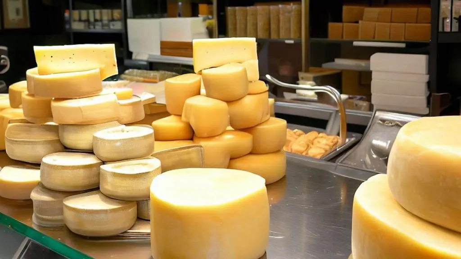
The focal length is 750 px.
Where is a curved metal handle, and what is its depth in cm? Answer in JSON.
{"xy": [323, 89], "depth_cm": 342.0}
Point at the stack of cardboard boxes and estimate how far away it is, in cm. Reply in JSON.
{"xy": [382, 24], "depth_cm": 459.6}
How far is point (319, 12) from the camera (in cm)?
512.7
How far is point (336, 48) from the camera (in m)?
5.35
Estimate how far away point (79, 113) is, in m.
2.50
